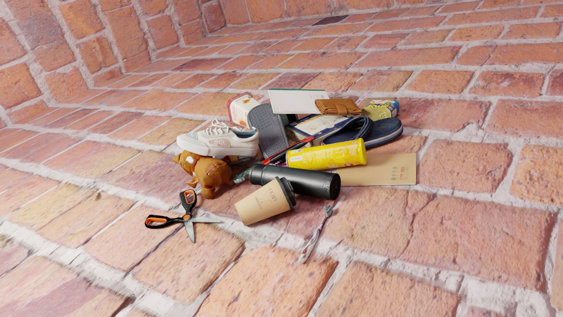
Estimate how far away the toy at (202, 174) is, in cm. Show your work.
Edges: (172, 160), (236, 160)
Actual size across the view ≈ 19.0 cm
Size in the image = 236 - 172 = 64 px
Focal length ≈ 400 px
Distance = focal length · actual size / size in the image = 400 · 19.0 / 64 = 118.8 cm
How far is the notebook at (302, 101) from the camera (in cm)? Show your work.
Edges: (269, 97), (328, 98)
Actual size across the view ≈ 20.3 cm
Size in the image = √((328 - 269)² + (98 - 97)²) = 59 px
Distance = focal length · actual size / size in the image = 400 · 20.3 / 59 = 137.6 cm
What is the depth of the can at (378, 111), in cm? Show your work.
Edges: (361, 111), (399, 109)
Actual size across the view ≈ 12.4 cm
Size in the image = √((399 - 361)² + (111 - 109)²) = 38 px
Distance = focal length · actual size / size in the image = 400 · 12.4 / 38 = 130.5 cm
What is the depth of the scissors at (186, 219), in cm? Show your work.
Edges: (147, 227), (194, 190)
Actual size across the view ≈ 15.8 cm
Size in the image = √((194 - 147)² + (227 - 190)²) = 60 px
Distance = focal length · actual size / size in the image = 400 · 15.8 / 60 = 105.3 cm
